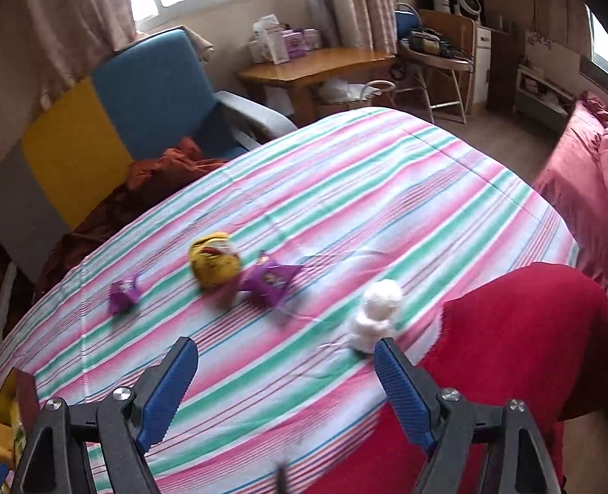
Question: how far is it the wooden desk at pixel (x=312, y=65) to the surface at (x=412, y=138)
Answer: 64.3 centimeters

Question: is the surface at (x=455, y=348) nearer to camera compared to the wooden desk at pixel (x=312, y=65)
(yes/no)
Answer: Yes

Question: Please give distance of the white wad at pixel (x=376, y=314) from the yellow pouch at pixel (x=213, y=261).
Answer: 18.4 centimeters

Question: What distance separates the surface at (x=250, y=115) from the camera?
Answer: 66.9 centimeters

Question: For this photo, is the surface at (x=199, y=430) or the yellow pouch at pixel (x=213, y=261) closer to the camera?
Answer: The surface at (x=199, y=430)

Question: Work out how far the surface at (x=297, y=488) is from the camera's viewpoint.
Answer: 15.9 centimeters

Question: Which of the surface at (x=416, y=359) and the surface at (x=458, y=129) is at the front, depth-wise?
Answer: The surface at (x=416, y=359)

